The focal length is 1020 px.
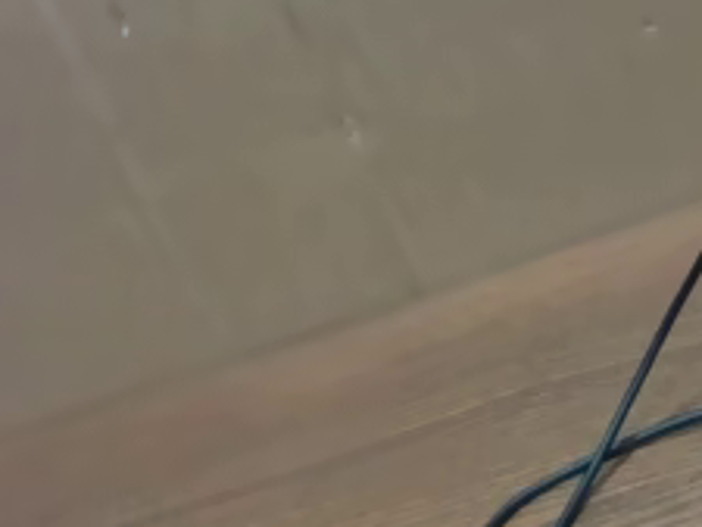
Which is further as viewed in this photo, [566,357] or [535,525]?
[566,357]

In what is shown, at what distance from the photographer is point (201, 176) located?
67.4 centimetres

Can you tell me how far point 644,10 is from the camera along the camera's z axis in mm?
567

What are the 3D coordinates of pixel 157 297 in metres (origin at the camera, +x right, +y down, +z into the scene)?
(-0.122, 0.022, 0.716)

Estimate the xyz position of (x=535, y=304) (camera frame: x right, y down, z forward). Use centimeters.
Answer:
(10.8, 2.4, 58.5)

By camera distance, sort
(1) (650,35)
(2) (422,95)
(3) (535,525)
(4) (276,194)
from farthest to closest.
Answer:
(4) (276,194) → (2) (422,95) → (1) (650,35) → (3) (535,525)

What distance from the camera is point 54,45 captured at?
660 mm

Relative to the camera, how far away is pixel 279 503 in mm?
524

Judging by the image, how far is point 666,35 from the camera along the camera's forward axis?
1.869 ft

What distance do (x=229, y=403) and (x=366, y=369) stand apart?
9.6 cm

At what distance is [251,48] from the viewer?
0.632m

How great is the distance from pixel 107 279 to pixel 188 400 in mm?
99

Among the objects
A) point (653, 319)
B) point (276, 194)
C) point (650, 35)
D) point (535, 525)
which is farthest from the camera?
point (276, 194)

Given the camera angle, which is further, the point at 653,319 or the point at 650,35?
the point at 650,35

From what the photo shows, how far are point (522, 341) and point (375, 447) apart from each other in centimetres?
9.9

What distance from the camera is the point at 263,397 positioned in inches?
25.30

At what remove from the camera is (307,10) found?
24.23 inches

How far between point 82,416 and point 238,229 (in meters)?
0.183

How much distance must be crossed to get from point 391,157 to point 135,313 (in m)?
0.211

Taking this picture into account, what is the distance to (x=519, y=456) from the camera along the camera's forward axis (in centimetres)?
45.8

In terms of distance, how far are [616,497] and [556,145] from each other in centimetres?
27.0

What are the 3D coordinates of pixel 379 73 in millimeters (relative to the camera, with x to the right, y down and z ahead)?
(19, -115, 620)
